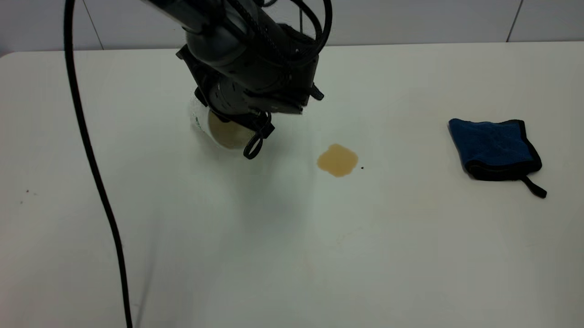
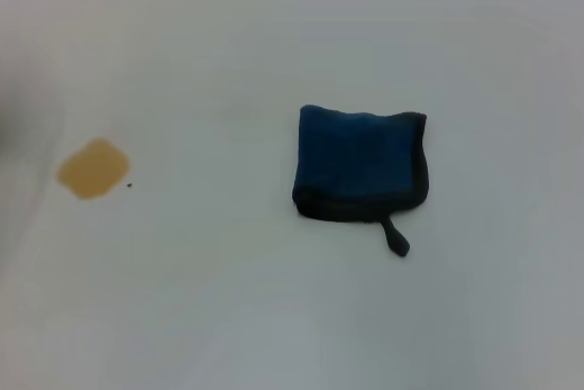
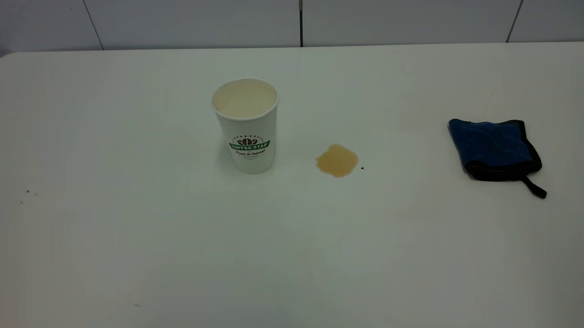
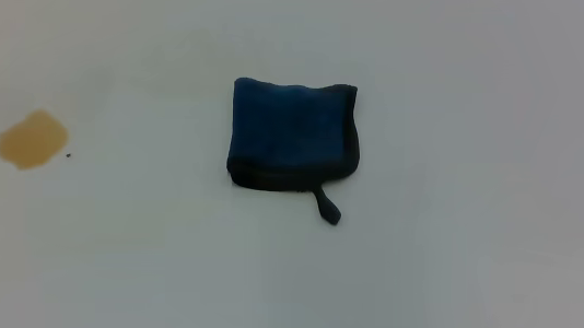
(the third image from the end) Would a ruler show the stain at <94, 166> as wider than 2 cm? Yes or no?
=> yes
